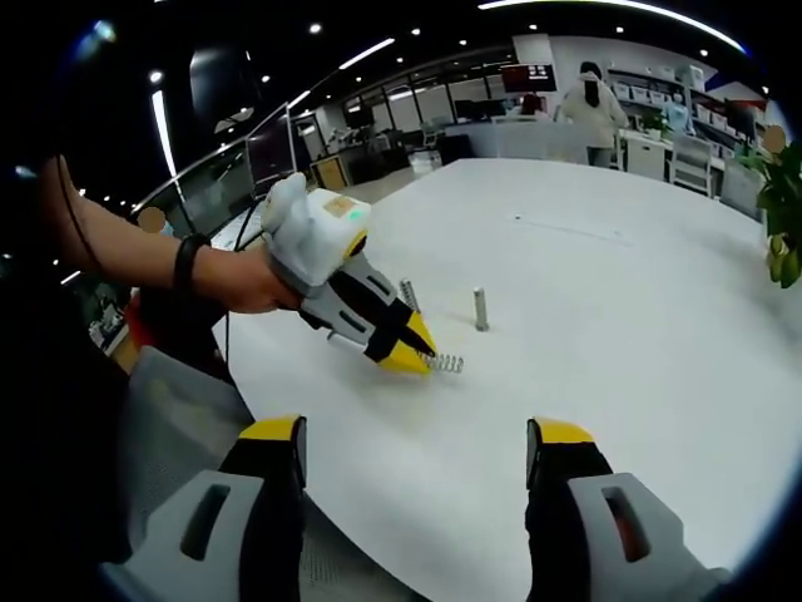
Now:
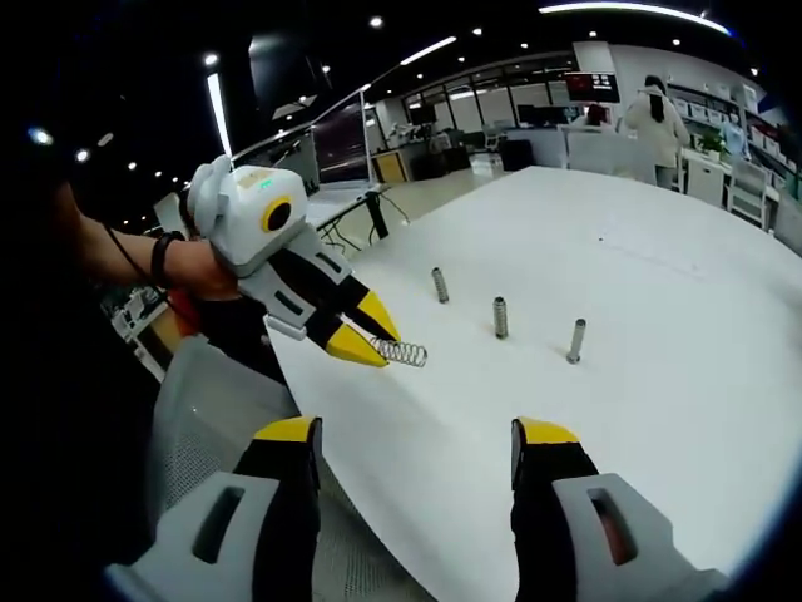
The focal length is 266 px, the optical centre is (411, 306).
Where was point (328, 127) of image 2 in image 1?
[262, 140]
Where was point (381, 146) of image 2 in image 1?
[322, 152]
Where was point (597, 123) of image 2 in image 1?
[531, 112]
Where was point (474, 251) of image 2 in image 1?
[400, 243]
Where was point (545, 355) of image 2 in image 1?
[464, 327]
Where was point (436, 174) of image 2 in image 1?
[376, 176]
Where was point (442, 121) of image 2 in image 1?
[381, 122]
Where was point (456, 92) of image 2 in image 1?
[395, 92]
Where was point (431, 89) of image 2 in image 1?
[370, 92]
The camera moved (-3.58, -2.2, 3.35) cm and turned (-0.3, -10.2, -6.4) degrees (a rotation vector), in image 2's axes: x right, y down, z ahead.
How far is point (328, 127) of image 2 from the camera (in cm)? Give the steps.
In image 1: (262, 140)
Lens distortion: too large to triangulate
Depth by eye: about 58.4 cm
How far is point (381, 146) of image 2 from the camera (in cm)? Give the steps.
In image 1: (322, 152)
Lens distortion: too large to triangulate
Depth by eye: about 511.5 cm
